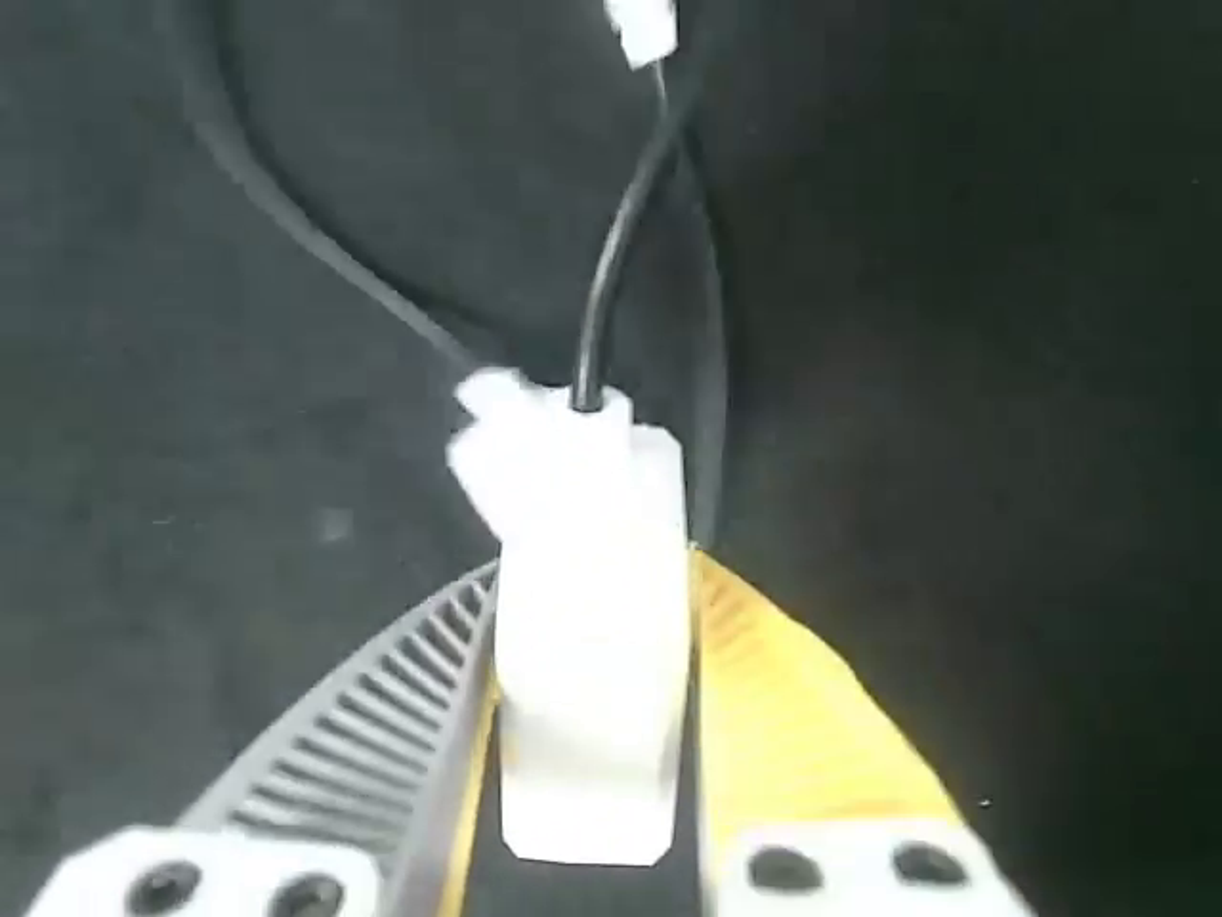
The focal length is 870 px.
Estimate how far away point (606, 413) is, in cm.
11.6
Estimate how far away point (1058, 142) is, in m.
0.162
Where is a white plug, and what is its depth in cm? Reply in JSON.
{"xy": [579, 491], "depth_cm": 11.3}
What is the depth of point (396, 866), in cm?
7.6
